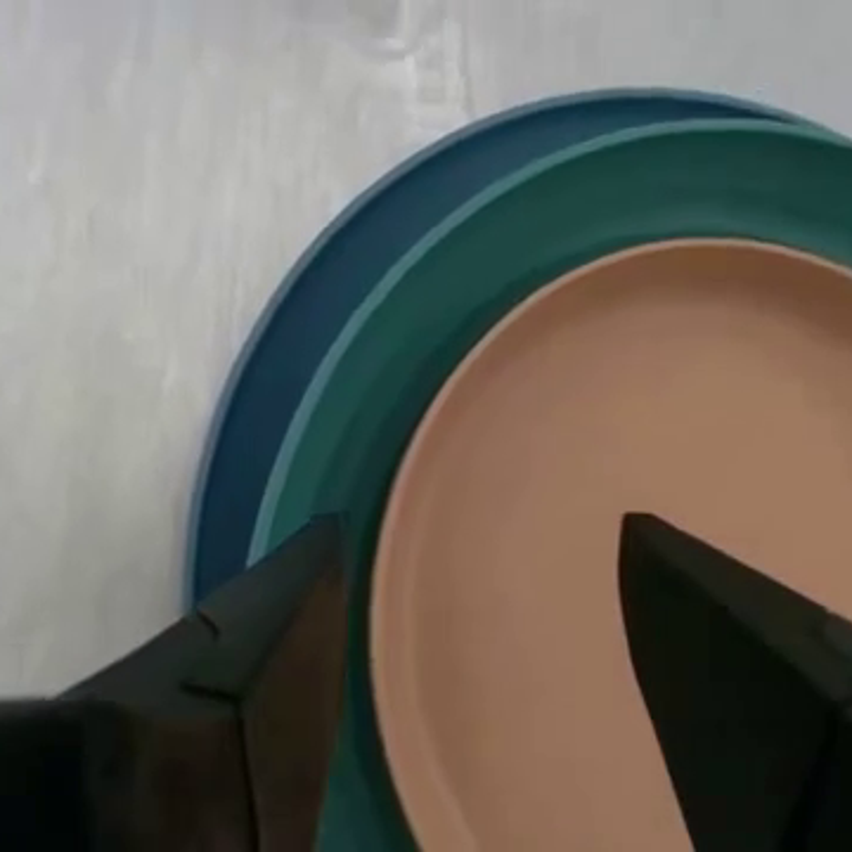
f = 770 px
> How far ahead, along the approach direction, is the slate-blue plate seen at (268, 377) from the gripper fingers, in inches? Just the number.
2.9
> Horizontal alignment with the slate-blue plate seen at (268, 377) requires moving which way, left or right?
left
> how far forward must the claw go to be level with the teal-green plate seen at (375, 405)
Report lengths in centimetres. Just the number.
6.2
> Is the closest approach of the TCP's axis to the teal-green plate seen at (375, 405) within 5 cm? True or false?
True
